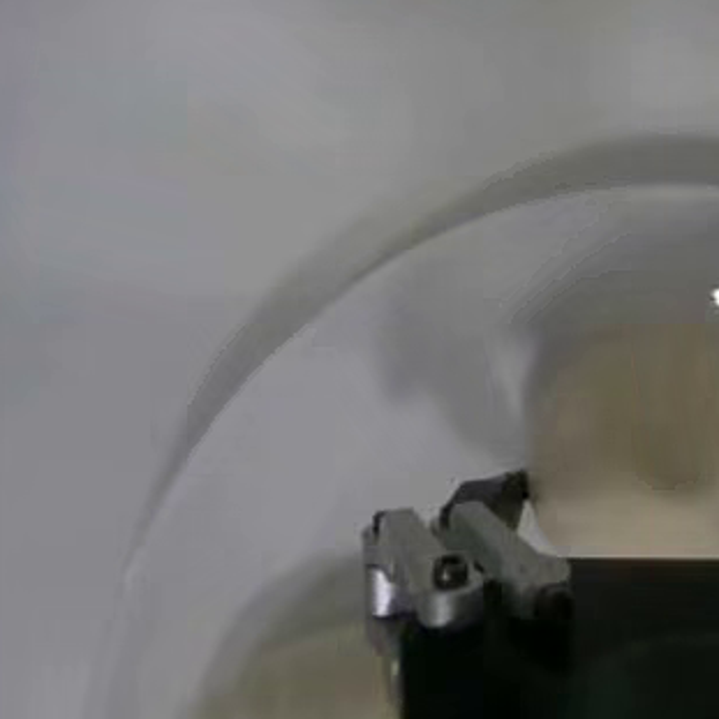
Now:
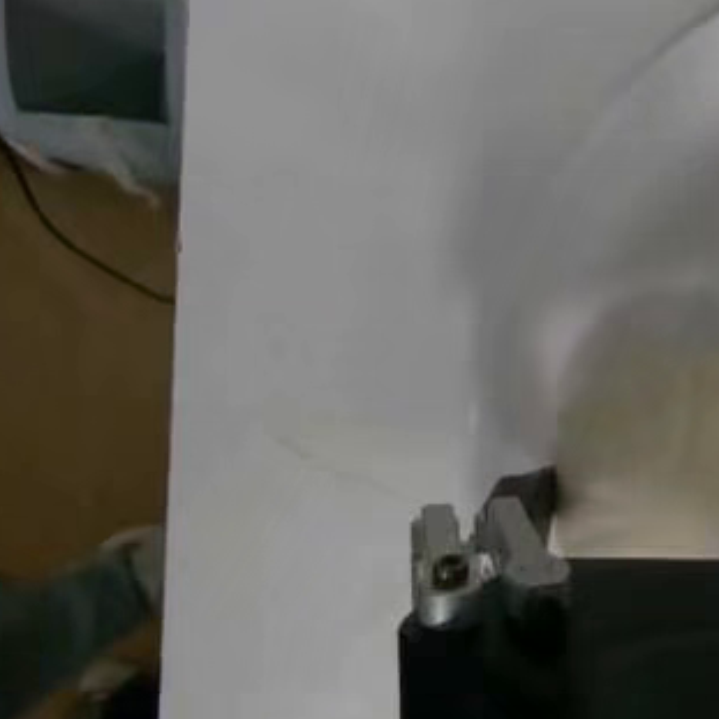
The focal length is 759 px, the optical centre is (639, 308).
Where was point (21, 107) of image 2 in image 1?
out of view
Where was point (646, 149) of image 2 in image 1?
[305, 405]
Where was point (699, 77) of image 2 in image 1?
[359, 330]
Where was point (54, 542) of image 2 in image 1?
out of view
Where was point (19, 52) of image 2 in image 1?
out of view
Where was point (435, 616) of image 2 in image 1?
on the gripper
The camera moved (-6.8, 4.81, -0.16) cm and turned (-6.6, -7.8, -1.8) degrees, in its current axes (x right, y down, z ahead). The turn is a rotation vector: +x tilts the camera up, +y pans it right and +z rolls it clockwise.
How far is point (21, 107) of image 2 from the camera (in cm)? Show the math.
Same point in image 1: out of view, so can't triangulate
Depth: about 77.4 cm
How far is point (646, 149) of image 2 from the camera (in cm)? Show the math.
Same point in image 1: (305, 405)
Lens distortion: small
Without the rotation = (305, 405) rotated by (6.6, 7.8, 1.8) degrees = (423, 306)
Parallax in x = 423 - 646 = -223 px
Pixels from centre = 423 - 639 = -216 px
Depth = (focal length * move right - pixels from centre * move ahead) / parallax = (759 * (-6.8) - (-216) * (-0.16)) / (-223) = (-5161.2 - 34.56) / (-223) = -5195.76 / (-223) = 23.3 cm
